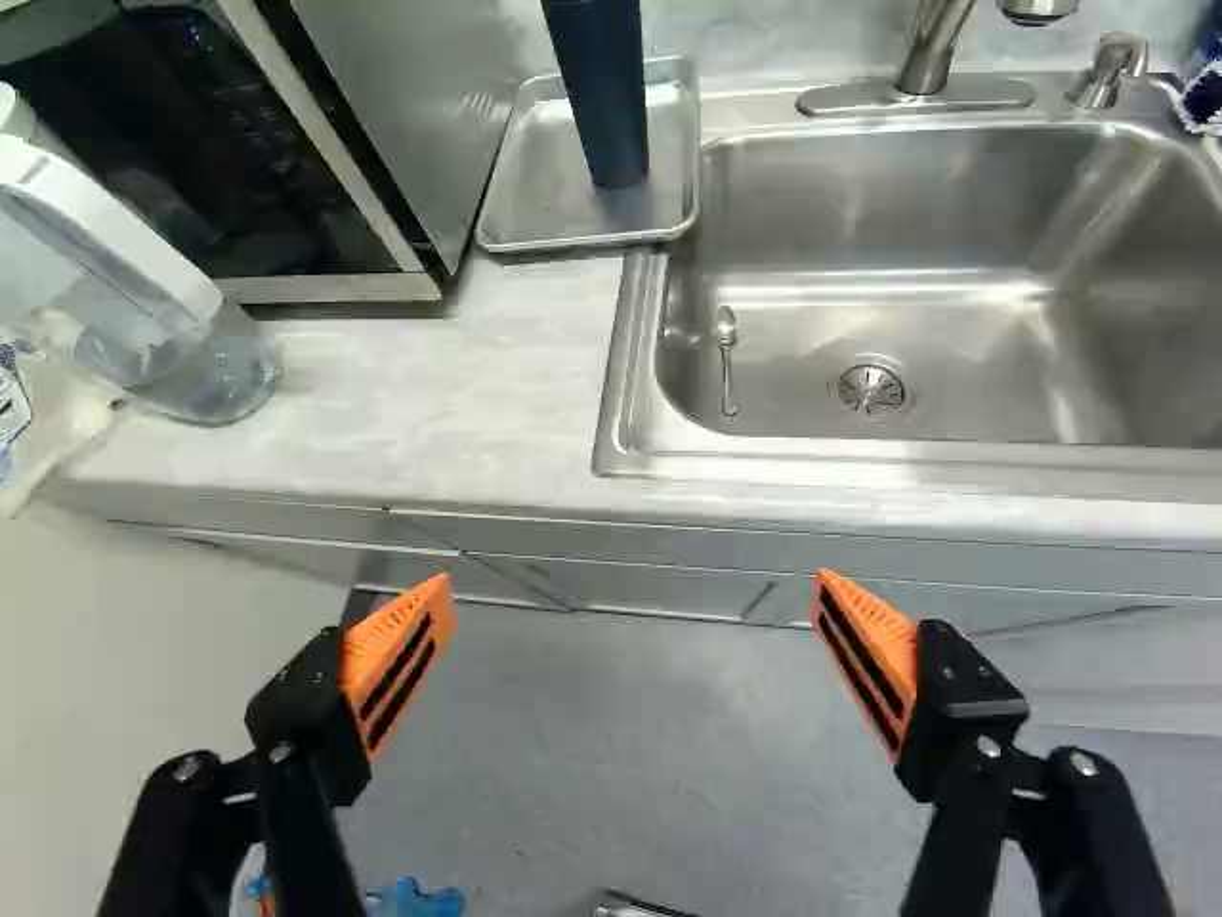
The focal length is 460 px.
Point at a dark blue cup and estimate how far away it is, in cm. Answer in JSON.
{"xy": [596, 33], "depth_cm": 38.3}
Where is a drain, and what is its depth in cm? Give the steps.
Location: (871, 390)
Endpoints: (837, 389), (905, 389)
Size in pixels = 905 - 837 = 68 px
Real size ~ 8.9 cm
Distance from the camera = focal length * real size / size in pixels = 460 * 8.9 / 68 = 60.2 cm
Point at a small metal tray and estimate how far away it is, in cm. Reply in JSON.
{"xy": [545, 205], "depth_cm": 51.2}
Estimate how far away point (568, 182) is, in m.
0.524
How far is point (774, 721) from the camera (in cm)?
102.6
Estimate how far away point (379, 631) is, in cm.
13.8
